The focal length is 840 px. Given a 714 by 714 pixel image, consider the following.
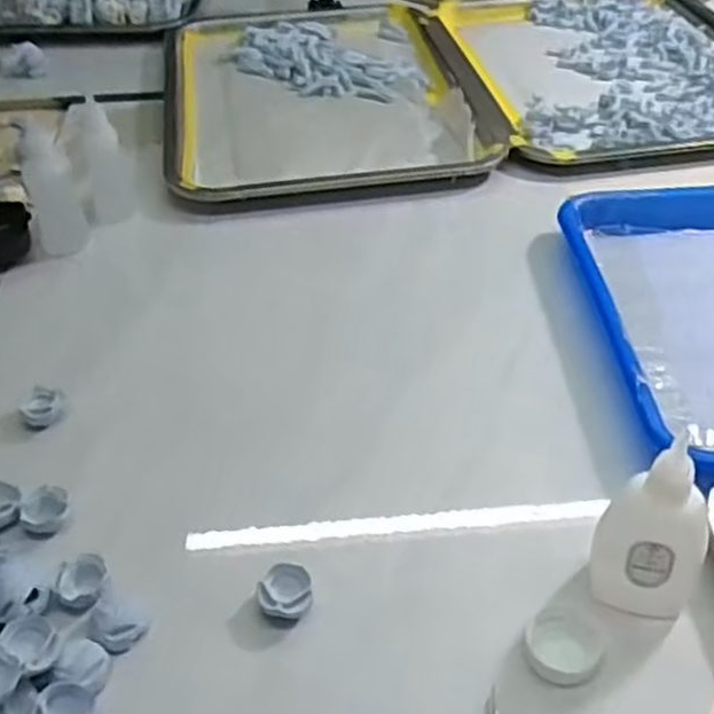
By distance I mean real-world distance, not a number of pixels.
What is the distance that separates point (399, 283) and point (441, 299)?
3.0cm

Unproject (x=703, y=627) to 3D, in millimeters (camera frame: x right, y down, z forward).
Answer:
(146, 114, 351)

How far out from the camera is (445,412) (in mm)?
456

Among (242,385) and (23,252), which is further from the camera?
(23,252)

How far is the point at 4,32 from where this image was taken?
0.800m

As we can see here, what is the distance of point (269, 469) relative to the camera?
0.422 meters

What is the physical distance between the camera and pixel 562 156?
0.642 meters

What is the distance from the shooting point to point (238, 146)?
0.685 metres

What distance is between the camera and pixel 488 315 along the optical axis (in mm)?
517

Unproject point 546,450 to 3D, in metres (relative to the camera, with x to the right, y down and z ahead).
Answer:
(0.098, 0.049, 0.433)

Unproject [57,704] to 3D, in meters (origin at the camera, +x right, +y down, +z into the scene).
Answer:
(-0.114, 0.132, 0.323)

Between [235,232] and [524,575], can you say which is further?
[235,232]

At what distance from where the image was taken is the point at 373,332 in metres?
0.498

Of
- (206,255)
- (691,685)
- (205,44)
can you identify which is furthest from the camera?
(205,44)

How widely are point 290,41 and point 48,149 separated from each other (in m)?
0.344

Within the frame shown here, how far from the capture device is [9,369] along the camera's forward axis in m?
0.475

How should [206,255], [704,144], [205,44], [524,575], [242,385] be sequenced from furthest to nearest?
[205,44] > [704,144] > [206,255] > [242,385] > [524,575]

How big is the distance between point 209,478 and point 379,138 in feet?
1.232

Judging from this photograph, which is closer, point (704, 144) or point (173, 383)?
point (173, 383)

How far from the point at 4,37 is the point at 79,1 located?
113mm

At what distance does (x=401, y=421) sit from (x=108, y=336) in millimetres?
185

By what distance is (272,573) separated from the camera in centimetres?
36.7

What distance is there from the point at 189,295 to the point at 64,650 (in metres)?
0.246
